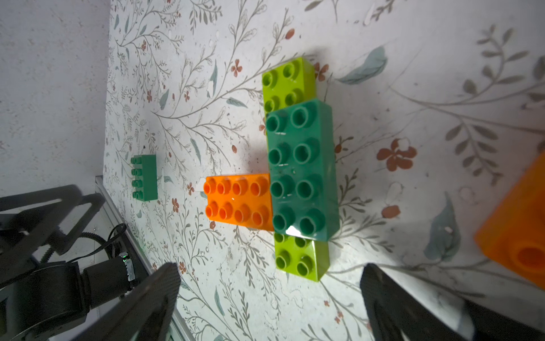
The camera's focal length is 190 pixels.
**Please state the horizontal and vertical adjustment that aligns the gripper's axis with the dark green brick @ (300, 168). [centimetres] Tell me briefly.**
You'd move 1.6 centimetres right and 4.1 centimetres up.

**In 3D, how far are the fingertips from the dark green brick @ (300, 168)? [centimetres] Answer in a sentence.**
Distance from the claw tips to the dark green brick @ (300, 168) is estimated at 5.3 centimetres.

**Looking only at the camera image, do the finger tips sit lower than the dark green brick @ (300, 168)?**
Yes.

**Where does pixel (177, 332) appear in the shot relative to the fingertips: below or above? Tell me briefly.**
In the shot, pixel (177, 332) is below the fingertips.

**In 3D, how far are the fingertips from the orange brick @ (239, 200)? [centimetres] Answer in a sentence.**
Distance from the claw tips to the orange brick @ (239, 200) is estimated at 5.4 centimetres.

